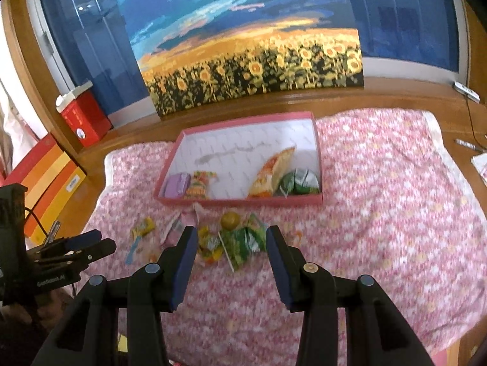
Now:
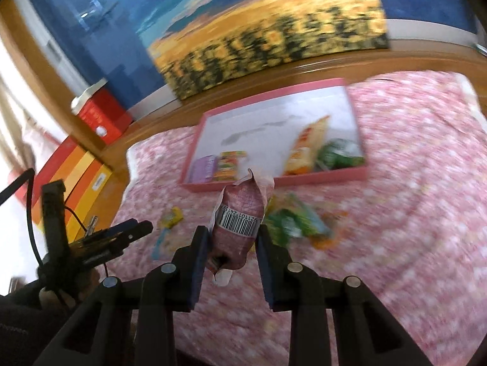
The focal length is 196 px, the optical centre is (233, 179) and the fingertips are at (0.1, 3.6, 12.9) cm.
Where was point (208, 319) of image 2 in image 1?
[177, 319]
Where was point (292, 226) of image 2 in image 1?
[252, 241]
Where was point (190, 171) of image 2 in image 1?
[164, 185]
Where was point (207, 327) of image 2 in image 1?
[177, 326]
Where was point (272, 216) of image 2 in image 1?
[234, 232]
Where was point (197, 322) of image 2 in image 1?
[167, 321]
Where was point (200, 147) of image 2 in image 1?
[175, 163]
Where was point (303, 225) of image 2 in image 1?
[261, 241]
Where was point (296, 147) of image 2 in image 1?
[261, 173]
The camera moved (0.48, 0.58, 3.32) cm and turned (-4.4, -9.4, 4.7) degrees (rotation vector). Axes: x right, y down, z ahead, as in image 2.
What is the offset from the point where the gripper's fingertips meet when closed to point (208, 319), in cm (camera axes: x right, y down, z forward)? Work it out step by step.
Match in image 1: (177, 319)
Lens distortion: too large to triangulate
Depth by eye ~ 17.3 cm
Right of the camera ~ -2.7 cm
Down from the camera ~ 15.2 cm
From the fingertips = (right, down, depth) - fingertips = (-2.7, 15.2, 17.3) - (0.1, 3.6, 12.9) = (-2.8, 11.6, 4.4) cm
Between the fingers? no
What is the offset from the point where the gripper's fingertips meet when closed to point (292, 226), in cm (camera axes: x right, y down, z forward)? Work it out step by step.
Match in image 1: (252, 241)
Lens distortion: small
Corrected for the turn = (252, 241) rotated by (4.4, 9.4, -4.7) degrees = (289, 223)
Parallax in x = 289 - 292 = -3 px, too small to triangulate
Depth by eye ~ 18.1 cm
Right of the camera ~ 5.8 cm
Down from the camera ~ 4.5 cm
From the fingertips = (right, down, depth) - fingertips = (5.8, 4.5, 18.1) - (0.1, 3.6, 12.9) = (5.7, 0.9, 5.2) cm
Between the fingers? no
